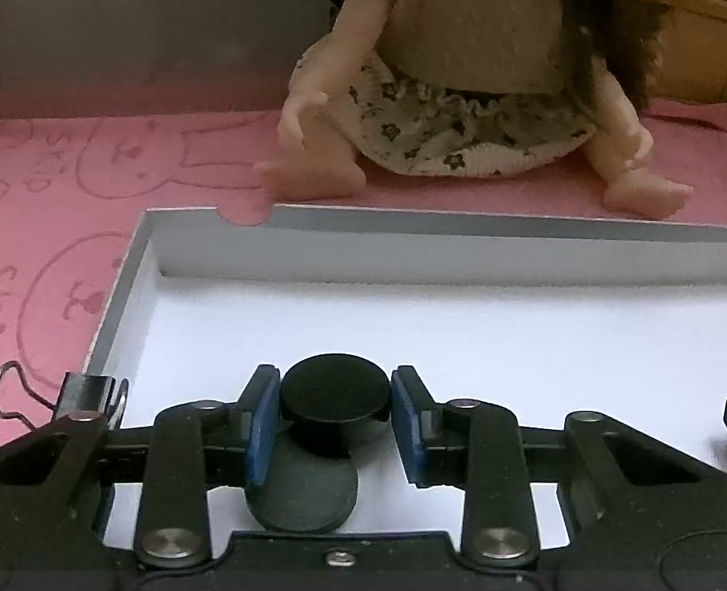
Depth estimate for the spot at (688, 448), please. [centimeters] 17.9 centimeters.
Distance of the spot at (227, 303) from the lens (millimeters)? 206 millimeters.
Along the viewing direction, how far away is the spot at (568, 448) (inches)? 3.7 inches.
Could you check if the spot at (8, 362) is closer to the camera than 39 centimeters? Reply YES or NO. YES.
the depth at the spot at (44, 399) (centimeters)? 17.3 centimeters.
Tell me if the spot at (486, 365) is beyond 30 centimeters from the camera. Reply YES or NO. NO.
